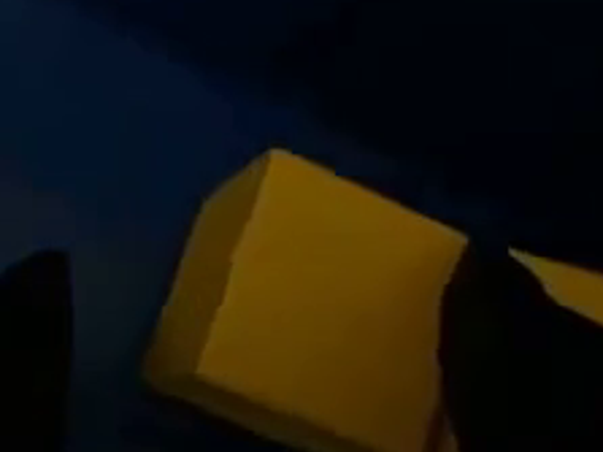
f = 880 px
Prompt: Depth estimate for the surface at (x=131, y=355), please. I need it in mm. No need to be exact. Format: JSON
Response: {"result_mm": 122}

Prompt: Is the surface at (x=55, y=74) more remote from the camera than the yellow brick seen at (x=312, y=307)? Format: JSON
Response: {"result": true}

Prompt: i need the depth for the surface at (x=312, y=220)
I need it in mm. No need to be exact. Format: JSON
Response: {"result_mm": 105}

